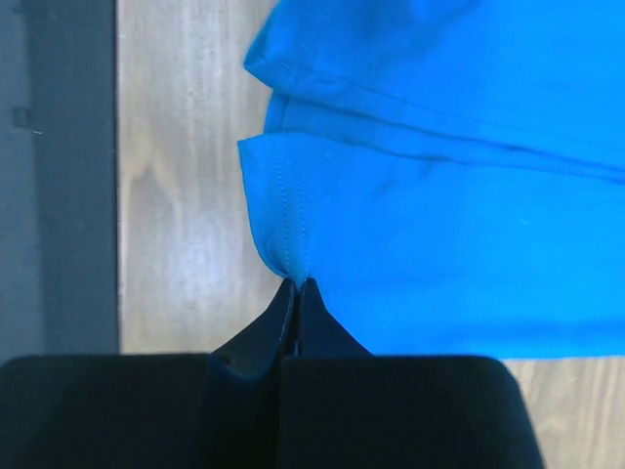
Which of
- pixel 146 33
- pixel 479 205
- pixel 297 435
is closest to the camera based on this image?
pixel 297 435

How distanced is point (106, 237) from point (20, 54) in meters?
0.09

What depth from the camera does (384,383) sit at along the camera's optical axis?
3.3 cm

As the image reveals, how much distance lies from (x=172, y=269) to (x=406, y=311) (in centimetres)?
12.8

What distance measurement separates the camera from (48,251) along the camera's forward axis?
0.20 meters

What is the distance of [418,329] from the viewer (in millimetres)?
214

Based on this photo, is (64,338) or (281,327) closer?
(281,327)

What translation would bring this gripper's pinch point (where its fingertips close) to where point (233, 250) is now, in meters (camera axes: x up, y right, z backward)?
(0.012, -0.037, -0.054)

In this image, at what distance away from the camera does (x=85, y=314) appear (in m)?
0.21

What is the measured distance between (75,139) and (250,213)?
0.304ft

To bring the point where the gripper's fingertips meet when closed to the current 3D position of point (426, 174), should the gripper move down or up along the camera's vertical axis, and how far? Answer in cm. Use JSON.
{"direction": "up", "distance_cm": 5.1}

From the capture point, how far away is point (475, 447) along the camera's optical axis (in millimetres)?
29

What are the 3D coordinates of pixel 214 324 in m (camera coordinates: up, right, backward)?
(-0.048, -0.055, -0.211)

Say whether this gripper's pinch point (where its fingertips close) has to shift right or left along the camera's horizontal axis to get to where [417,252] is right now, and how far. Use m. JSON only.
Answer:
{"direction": "right", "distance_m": 0.060}

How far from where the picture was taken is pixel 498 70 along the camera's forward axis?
18.8cm

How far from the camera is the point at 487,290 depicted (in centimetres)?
21.1

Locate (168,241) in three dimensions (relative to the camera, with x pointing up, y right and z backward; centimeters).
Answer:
(-0.2, -7.6, -20.0)

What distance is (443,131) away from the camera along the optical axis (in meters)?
0.19

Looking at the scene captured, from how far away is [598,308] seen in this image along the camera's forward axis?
0.22 m

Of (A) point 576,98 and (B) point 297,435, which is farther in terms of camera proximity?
(A) point 576,98

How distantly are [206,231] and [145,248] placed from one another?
1.31 inches

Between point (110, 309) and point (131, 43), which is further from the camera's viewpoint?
point (110, 309)

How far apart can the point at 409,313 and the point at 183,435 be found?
0.19 metres

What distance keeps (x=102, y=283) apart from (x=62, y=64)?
109mm

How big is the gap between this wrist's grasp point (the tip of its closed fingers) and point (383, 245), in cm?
7.0

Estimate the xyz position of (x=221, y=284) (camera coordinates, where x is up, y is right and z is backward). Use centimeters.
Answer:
(-2.5, -5.0, -20.7)

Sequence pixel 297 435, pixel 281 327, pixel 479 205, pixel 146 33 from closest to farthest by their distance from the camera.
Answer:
1. pixel 297 435
2. pixel 281 327
3. pixel 146 33
4. pixel 479 205
